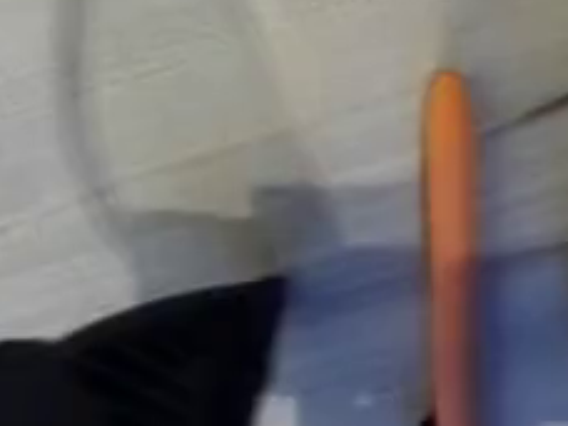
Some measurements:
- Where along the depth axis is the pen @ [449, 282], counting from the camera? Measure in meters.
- Roughly 0.195 meters
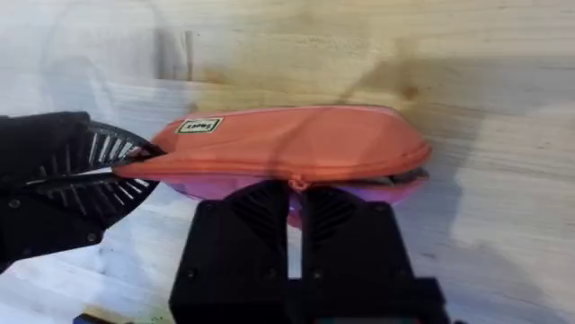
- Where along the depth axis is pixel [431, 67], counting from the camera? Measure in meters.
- Roughly 0.247 meters
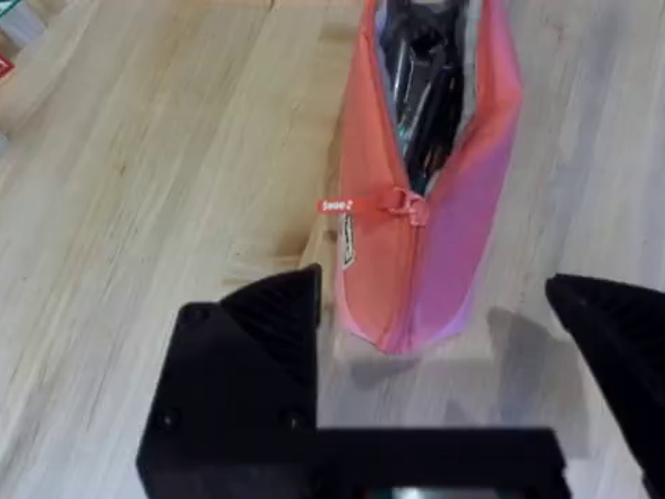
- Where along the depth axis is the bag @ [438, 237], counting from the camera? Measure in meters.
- Roughly 0.251 meters
